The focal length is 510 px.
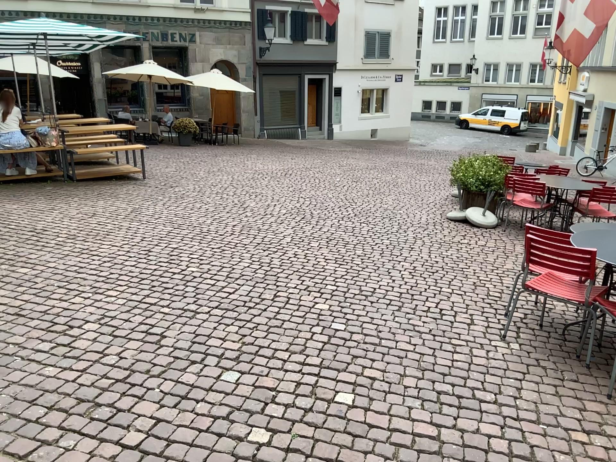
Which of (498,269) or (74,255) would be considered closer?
(74,255)

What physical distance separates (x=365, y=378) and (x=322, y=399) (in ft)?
1.11

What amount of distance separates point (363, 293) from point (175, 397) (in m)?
1.88

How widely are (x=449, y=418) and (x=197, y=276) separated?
7.64ft

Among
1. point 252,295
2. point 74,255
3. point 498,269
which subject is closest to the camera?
point 252,295

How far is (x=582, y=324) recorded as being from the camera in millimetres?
3668

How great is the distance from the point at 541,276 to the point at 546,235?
273 mm

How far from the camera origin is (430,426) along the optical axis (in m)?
2.41

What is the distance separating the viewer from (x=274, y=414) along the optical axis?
7.90 feet

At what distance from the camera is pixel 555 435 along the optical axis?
7.82ft

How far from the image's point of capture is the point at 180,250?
475cm

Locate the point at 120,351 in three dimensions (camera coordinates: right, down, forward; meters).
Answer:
(-1.03, 0.68, 2.88)

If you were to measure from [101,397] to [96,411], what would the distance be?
115 millimetres

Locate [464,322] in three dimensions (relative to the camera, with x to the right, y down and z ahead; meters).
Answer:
(1.13, 0.64, 3.57)

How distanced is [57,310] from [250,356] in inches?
54.1

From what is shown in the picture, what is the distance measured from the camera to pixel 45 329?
3068 millimetres

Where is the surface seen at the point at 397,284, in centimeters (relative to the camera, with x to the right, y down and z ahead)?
(78, 44, 424)

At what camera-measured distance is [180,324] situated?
3258 millimetres

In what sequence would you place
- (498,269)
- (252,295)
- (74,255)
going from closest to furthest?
(252,295) → (74,255) → (498,269)

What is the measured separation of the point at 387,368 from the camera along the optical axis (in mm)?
2896

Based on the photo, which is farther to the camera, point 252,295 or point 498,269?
point 498,269

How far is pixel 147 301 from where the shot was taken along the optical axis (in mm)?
3580
